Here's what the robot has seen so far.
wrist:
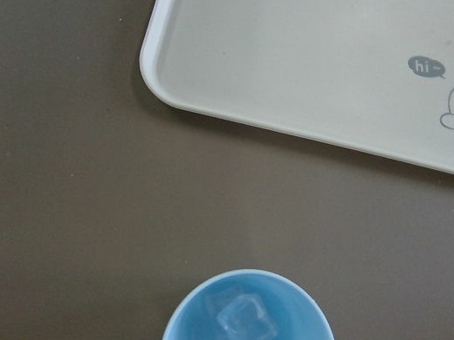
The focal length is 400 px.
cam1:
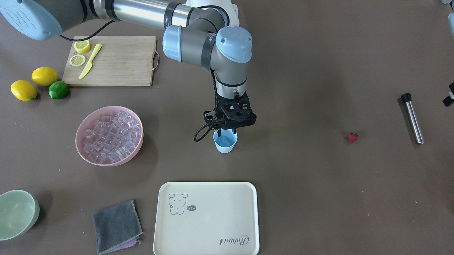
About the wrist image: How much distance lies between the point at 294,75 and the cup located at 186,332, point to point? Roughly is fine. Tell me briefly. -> They're about 19 centimeters apart.
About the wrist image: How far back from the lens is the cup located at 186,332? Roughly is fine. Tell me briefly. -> About 23 centimeters.
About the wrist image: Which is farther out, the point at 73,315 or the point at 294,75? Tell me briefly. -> Farther: the point at 294,75
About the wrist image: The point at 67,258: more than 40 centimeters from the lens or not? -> No.
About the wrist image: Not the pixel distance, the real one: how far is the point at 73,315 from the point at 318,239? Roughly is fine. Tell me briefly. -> Close to 16 centimeters.
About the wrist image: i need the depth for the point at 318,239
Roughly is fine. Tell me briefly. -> 27 centimeters, roughly.
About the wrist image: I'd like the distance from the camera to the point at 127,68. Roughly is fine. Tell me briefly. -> 28 centimeters or so.
